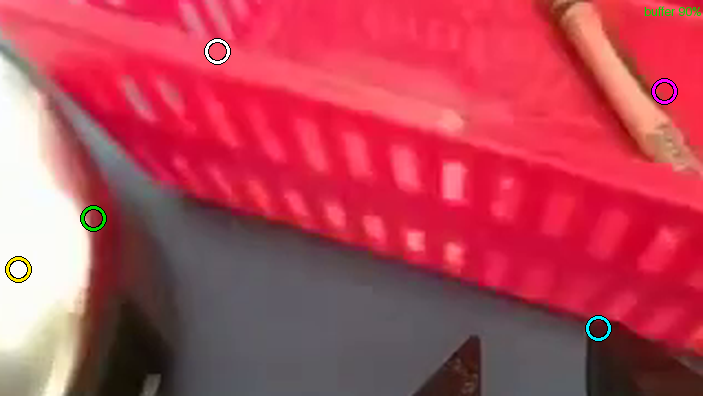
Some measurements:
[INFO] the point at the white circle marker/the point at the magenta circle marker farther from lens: The point at the magenta circle marker
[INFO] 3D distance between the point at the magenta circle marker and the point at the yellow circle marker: 13 centimeters
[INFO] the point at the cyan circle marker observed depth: 10 centimeters
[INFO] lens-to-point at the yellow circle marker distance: 10 centimeters
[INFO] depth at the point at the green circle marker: 10 centimeters
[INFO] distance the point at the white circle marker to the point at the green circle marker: 3 centimeters
